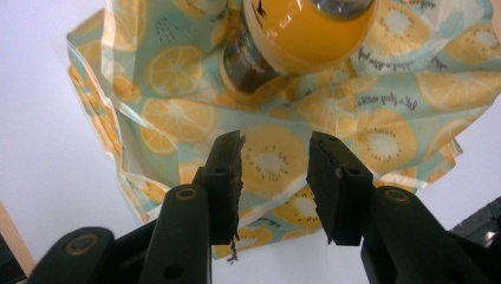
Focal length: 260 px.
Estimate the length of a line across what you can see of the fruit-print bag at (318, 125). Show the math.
Actual size ≈ 26.5 cm
Edge pixels: (95, 125), (467, 125)
Size in the image = 467 - 95 = 372 px
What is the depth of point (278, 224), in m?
0.186
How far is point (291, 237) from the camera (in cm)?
21.0
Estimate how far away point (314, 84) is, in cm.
21.6
